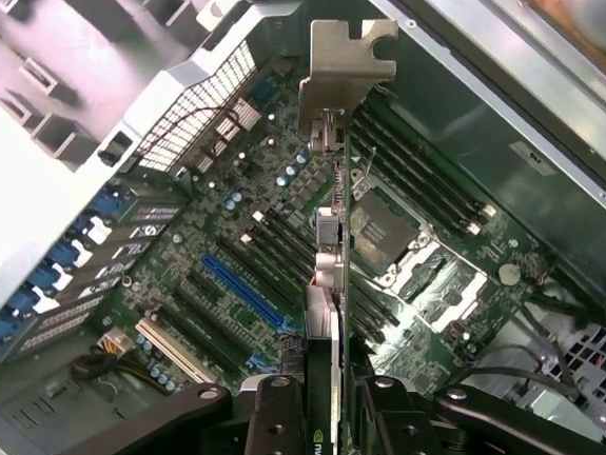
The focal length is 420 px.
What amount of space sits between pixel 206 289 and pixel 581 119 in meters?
0.381

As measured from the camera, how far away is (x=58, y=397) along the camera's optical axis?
0.294m

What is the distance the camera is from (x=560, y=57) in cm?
38.4

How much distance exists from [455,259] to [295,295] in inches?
5.73

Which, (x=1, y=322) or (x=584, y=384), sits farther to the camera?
(x=584, y=384)

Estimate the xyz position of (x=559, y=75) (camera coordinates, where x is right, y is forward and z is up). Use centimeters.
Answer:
(24.3, 38.7, 14.4)

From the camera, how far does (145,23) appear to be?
383 millimetres

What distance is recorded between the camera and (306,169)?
36.9 centimetres

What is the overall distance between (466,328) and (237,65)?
0.951ft

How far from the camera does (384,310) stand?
369mm

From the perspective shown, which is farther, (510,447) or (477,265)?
(477,265)

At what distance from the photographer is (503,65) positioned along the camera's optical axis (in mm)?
379

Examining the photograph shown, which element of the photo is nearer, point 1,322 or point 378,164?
point 1,322

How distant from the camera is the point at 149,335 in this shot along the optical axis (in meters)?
0.364

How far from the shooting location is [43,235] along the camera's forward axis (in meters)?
0.225

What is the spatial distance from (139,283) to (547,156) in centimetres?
33.3

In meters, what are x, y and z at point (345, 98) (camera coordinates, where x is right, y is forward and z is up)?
(0.013, 0.130, 0.041)

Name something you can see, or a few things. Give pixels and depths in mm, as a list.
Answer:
- silver end bracket (343, 71): 112 mm
